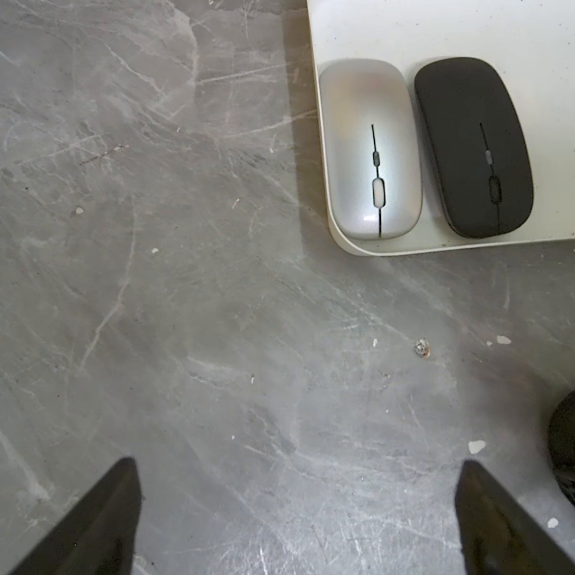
[request] Should the camera swing left or right to carry the black mouse seen at column 471, row 122 away from the centre of the view?
[reply] Left
[request] Panning which way, left or right, would be sensible if you want the black mouse seen at column 471, row 122 centred in the shot?
[reply] Right
